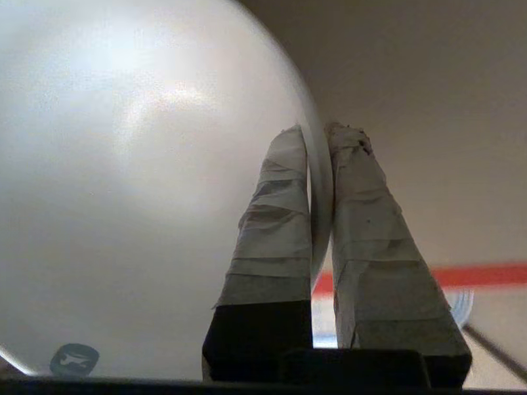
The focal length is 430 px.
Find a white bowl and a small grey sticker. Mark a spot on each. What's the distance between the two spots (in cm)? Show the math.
White bowl: pixel (115, 90), depth ≈ 14.8 cm
Small grey sticker: pixel (74, 359), depth ≈ 12.9 cm
Difference across the image ≈ 8.6 cm
Depth difference = 14.8 − 12.9 = 1.9 cm
Total distance = √(difference across the image² + depth difference²) = √(8.6² + 1.9²) = 8.8 cm
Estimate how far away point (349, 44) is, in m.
0.172
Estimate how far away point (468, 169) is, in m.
0.160
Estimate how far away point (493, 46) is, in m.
0.167
